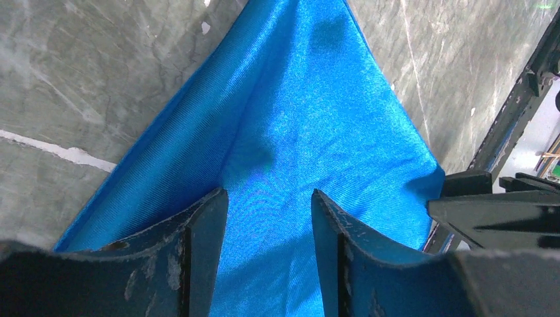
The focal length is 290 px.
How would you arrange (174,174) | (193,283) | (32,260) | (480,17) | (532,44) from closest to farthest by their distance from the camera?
(32,260), (193,283), (174,174), (480,17), (532,44)

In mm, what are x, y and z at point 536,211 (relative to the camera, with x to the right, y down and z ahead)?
(173, 35, 190)

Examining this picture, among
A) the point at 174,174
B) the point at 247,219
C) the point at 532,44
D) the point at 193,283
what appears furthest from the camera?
the point at 532,44

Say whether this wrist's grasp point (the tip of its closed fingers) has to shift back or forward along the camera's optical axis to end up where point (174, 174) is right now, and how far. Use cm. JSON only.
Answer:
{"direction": "back", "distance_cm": 2.2}

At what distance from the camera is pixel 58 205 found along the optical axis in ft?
0.363

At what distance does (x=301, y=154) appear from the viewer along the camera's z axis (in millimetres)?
172

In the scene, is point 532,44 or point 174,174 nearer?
point 174,174

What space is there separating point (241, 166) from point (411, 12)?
6.22 inches

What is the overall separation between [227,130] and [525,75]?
42.2 cm

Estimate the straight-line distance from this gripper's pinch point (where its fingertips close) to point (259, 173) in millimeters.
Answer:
14

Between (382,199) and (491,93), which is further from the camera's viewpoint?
(491,93)

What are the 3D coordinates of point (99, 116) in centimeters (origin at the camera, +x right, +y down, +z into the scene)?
(-6.9, -1.7, 10.8)

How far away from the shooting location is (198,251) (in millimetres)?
99

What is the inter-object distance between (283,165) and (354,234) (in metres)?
0.084

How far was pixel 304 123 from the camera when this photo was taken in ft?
0.543

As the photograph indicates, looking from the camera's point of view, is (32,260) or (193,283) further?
(193,283)

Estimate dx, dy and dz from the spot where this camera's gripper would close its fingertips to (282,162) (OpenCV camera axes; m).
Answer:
(0.008, -0.016, 0.015)

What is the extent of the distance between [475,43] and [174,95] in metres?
0.277

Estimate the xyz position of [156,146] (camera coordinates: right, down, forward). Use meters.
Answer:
(-0.052, -0.006, 0.120)

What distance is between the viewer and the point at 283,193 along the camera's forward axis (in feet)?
0.570

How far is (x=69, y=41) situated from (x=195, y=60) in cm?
4.4

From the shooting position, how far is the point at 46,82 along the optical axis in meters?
0.096

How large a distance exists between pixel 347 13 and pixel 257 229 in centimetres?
13.1

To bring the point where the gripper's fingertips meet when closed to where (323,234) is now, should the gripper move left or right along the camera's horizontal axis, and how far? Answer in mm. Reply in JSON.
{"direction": "right", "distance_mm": 23}

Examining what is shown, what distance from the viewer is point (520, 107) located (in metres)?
0.388

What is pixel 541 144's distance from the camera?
0.539 metres

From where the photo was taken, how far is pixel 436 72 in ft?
0.779
